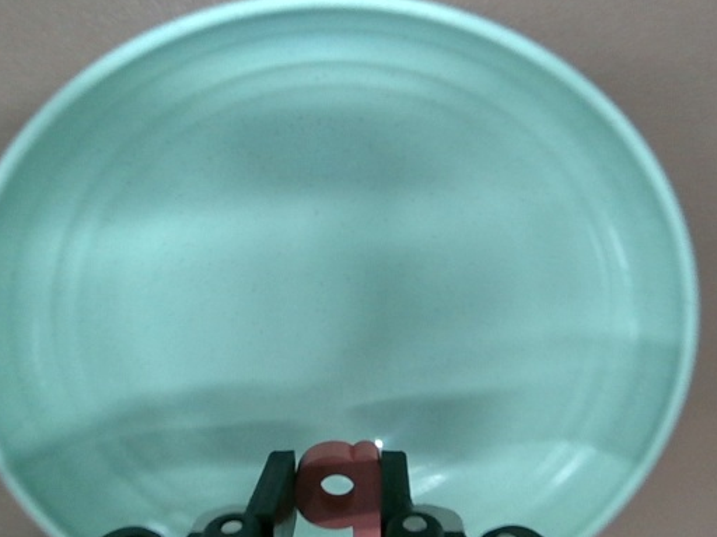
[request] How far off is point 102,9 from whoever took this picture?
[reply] The depth at point 102,9 is 5.3 inches.
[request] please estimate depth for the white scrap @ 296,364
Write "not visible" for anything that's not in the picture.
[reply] not visible
